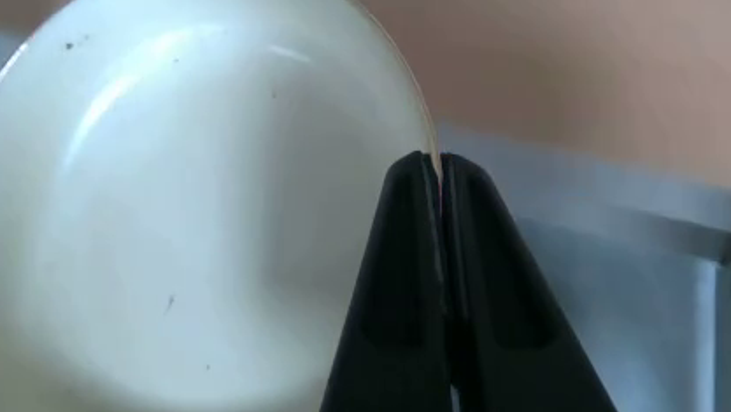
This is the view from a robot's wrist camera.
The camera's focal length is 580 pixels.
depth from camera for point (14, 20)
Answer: 38.5 centimeters
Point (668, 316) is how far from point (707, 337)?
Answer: 6.2 centimeters
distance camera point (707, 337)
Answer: 87.4 centimeters
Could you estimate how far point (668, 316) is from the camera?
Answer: 89.8 centimeters
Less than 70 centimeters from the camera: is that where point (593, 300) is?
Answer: No
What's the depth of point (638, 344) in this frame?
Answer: 91.1 centimeters
